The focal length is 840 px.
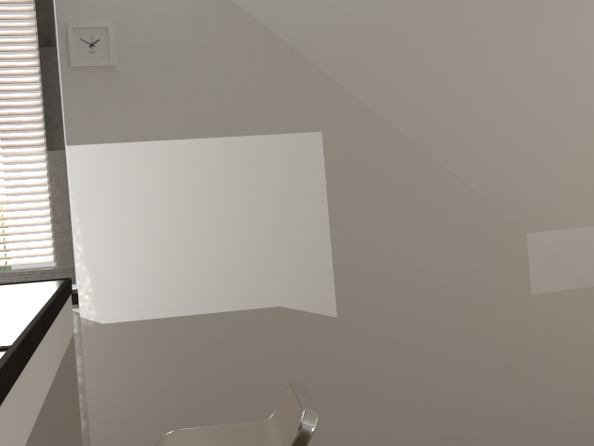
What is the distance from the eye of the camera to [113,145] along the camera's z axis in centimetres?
359

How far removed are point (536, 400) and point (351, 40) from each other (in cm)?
193

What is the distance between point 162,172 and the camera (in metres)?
3.63

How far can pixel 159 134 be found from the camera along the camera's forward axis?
11.9 feet

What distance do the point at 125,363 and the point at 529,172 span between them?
2.06m

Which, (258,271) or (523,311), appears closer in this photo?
(258,271)

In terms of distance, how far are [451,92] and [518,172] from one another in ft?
1.65

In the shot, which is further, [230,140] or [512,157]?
[512,157]

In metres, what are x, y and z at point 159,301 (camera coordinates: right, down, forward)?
(-0.59, 0.34, 3.64)

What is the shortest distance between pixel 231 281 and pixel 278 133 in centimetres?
69

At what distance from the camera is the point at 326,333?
3.78m

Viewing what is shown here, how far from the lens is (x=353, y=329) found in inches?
150

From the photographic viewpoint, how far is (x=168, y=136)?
143 inches

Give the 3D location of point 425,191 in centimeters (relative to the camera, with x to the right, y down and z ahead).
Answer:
(60, -14, 386)

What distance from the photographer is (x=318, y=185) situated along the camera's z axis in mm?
3759

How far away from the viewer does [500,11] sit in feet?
12.8

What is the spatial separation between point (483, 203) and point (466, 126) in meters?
0.37

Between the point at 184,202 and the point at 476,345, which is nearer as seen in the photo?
the point at 184,202

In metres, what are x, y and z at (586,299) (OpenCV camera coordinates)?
(1.42, 0.38, 4.03)

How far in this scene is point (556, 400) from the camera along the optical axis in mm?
4017

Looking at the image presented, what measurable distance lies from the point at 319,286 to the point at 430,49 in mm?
1207
